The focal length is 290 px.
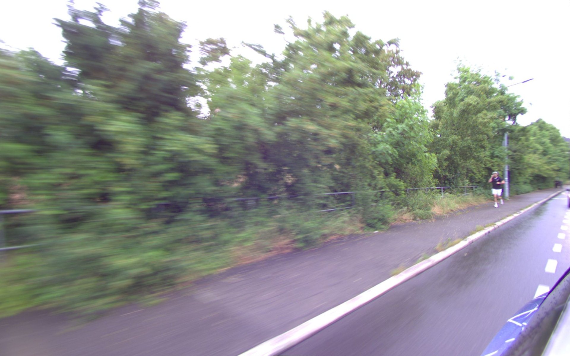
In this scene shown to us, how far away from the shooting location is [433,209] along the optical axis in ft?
39.3

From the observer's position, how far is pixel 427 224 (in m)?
9.16

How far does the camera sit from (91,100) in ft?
12.9

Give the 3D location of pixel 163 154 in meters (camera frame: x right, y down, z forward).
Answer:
(-2.01, -0.33, 5.01)

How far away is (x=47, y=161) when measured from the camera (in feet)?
13.7

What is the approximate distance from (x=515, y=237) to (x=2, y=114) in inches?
405

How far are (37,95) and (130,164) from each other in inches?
78.5

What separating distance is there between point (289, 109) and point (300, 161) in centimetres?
199

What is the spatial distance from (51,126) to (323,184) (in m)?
5.47

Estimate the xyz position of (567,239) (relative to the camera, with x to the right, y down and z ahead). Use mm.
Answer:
(7068, 1550, 7269)

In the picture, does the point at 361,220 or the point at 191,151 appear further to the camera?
the point at 361,220

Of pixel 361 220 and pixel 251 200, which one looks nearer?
pixel 251 200

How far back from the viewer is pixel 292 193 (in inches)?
297

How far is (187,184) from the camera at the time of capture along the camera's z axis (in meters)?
5.24

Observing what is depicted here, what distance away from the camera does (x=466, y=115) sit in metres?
14.6

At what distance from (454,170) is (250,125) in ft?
45.9

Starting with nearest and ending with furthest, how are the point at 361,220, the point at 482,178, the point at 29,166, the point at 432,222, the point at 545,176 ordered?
the point at 29,166 → the point at 361,220 → the point at 432,222 → the point at 482,178 → the point at 545,176

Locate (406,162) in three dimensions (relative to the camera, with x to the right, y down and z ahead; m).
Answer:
(4.67, -0.45, 11.00)

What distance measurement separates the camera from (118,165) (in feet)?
16.6

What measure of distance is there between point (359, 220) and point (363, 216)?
5.5 inches

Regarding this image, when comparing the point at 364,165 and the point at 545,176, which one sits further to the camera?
the point at 545,176

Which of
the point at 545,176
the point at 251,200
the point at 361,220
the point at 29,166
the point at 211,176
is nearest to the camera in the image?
the point at 29,166

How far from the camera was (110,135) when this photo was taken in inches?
146
